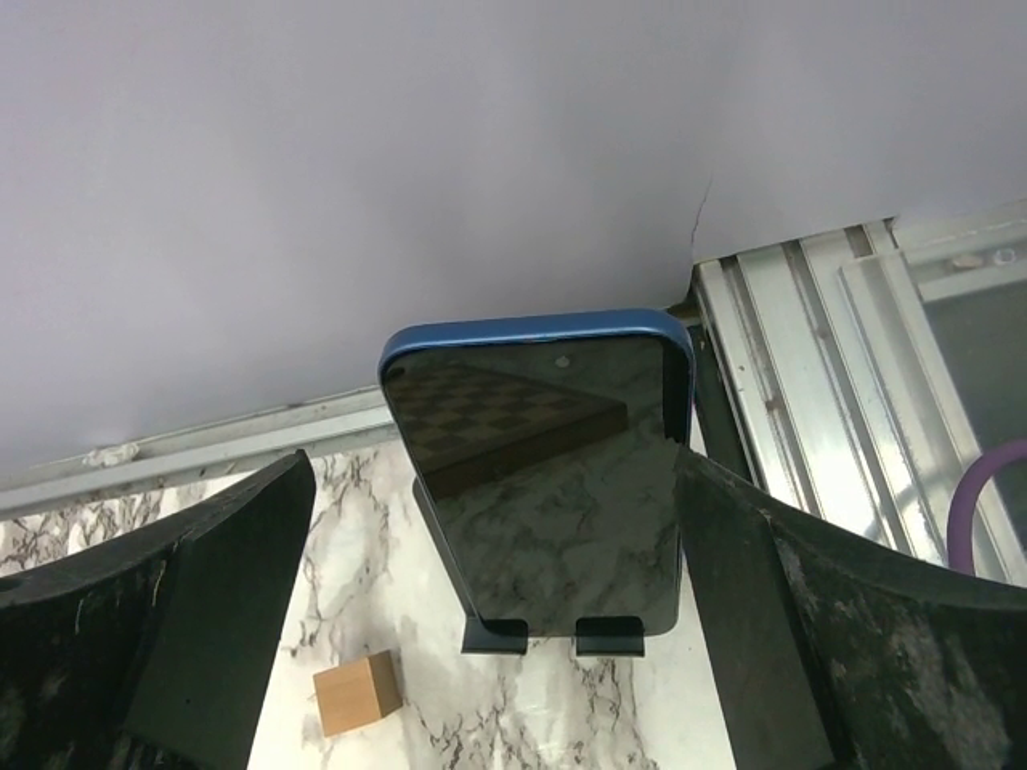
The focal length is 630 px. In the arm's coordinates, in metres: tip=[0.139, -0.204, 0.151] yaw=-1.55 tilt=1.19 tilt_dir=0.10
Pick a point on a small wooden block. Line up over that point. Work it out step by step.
Small wooden block: pixel (358, 693)
Spot straight below the gripper: (507, 482)
Error right in the picture ≈ -0.082 m
Error up in the picture ≈ -0.065 m
Picture right, in the arm's axes = (cos(yaw), sin(yaw)) = (cos(-1.55), sin(-1.55)) = (0.021, -1.000)
Picture up, in the arm's axes = (-sin(yaw), cos(yaw)) = (1.000, 0.021)
Move = error right · picture right + error up · picture up = -0.082 · (0.021, -1.000) + (-0.065) · (1.000, 0.021) = (-0.067, 0.081) m
Target = tip + move = (0.139, -0.204) + (-0.067, 0.081) = (0.072, -0.123) m
Distance to move = √((-0.067)² + 0.081²) = 0.105 m
Lined up before moving (within 0.02 m)? 0.105 ≥ 0.02, so no
